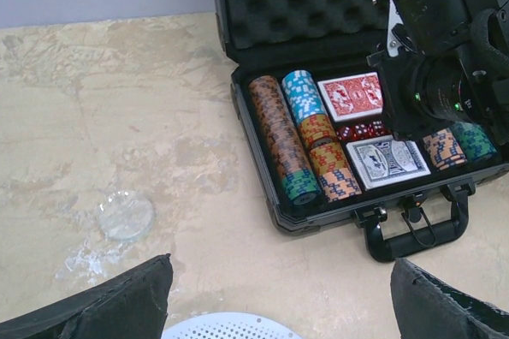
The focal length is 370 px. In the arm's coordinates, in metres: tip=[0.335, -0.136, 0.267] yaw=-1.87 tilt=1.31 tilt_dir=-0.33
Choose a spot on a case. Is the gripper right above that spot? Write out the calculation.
Case: pixel (287, 33)
Going straight down, the gripper lands at: (262, 329)
Error right in the image: about 0.011 m
Error up in the image: about 0.350 m
Image right, in the arm's axes = (cos(yaw), sin(yaw)) = (cos(-1.87), sin(-1.87)) = (-0.295, -0.956)
Image up, in the arm's axes = (-sin(yaw), cos(yaw)) = (0.956, -0.295)
Move = error right * image right + error up * image up = 0.011 * (-0.295, -0.956) + 0.350 * (0.956, -0.295) = (0.331, -0.114) m
New position = tip + move = (0.335, -0.136) + (0.331, -0.114) = (0.666, -0.250) m
Distance to move = sqrt(0.331^2 + (-0.114)^2) = 0.350 m
Lined up (within 0.02 m)? 0.350 >= 0.02, so no
